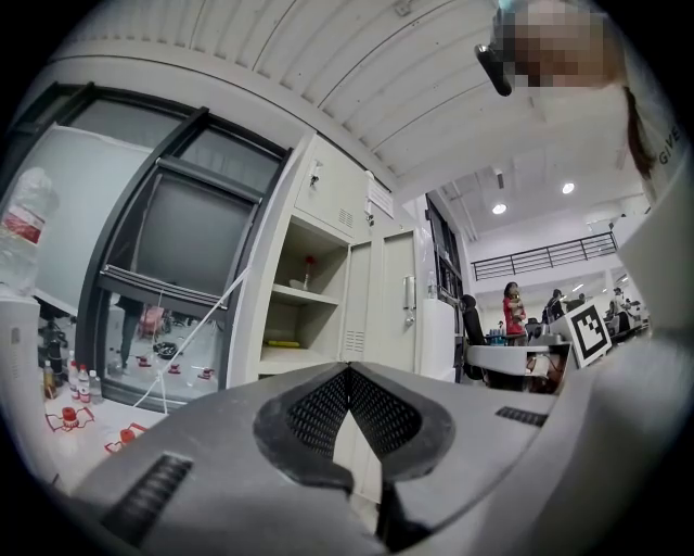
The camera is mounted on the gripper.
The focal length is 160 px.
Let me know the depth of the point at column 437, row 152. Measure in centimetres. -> about 144.4 cm
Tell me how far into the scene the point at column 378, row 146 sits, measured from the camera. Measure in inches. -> about 59.9 in
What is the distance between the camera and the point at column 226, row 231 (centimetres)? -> about 99.6 cm
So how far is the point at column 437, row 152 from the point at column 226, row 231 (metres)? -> about 2.213 m
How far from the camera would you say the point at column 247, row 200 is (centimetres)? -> about 104.8 cm
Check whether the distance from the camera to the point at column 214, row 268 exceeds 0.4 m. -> yes
